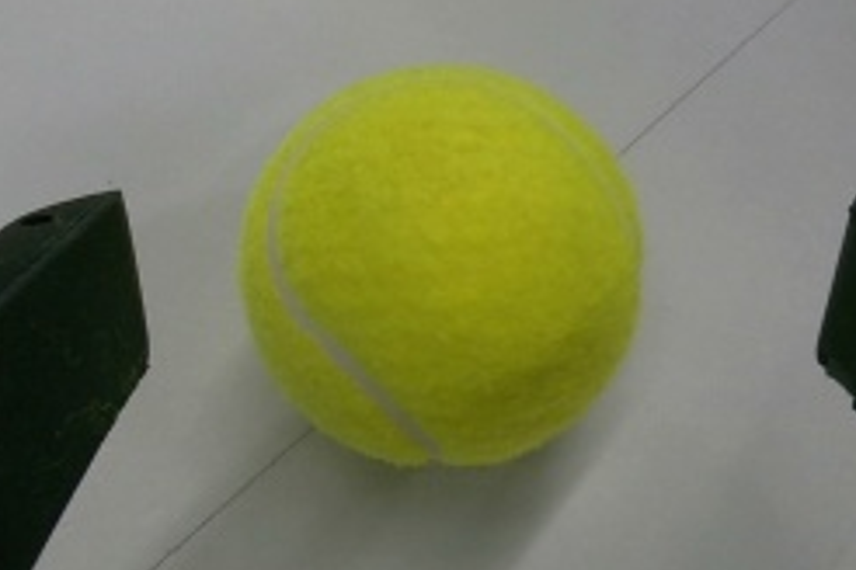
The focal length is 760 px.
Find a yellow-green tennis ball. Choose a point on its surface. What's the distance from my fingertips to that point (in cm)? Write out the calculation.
Where the fingertips would meet: at (468, 259), depth ≈ 10.8 cm
Yellow-green tennis ball: at (443, 241), depth ≈ 9.8 cm
Ahead = object depth - fingertip depth = 9.8 - 10.8 = -1.0 cm
Right of the fingertips ≈ -0.4 cm
Down from the fingertips ≈ -0.2 cm
Straight-line distance = √(ahead² + right² + down²) = √((-1.0)² + (-0.4)² + (-0.2)²) = 1.1 cm
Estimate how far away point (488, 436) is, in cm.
11.0
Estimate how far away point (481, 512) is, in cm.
14.5
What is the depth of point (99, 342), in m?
0.084
